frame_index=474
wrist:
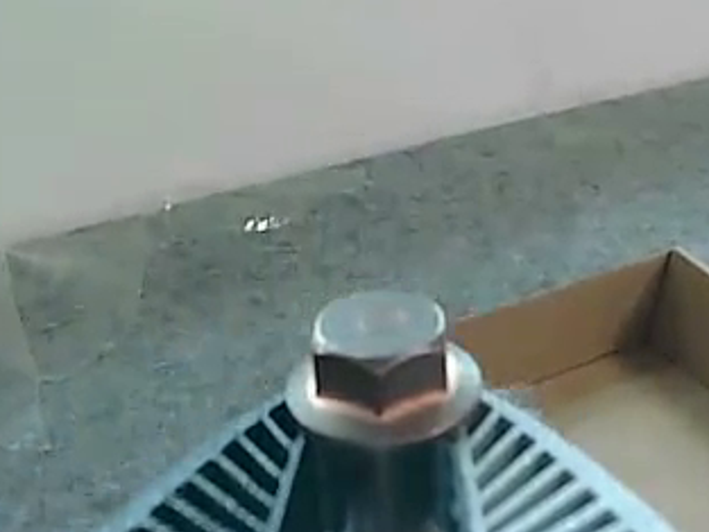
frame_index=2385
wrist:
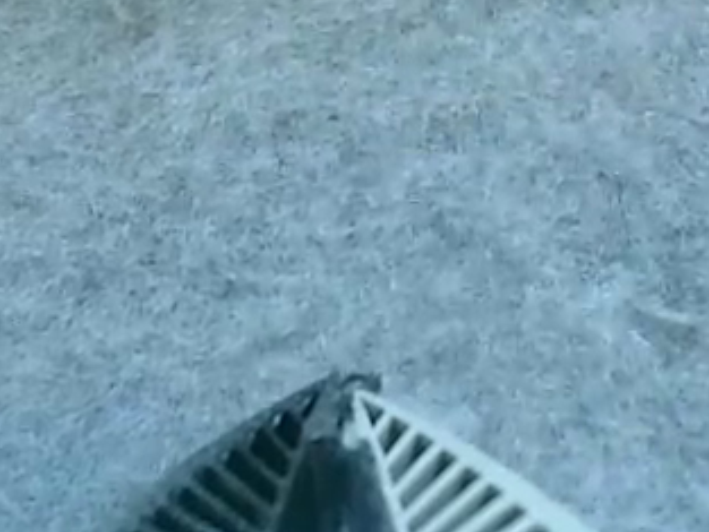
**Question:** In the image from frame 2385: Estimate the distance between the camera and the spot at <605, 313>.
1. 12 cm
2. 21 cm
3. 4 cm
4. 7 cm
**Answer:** 2.

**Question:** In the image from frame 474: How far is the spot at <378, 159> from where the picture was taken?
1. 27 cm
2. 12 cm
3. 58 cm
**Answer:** 3.

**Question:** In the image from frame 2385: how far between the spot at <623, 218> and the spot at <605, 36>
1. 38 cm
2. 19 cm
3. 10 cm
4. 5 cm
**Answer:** 4.

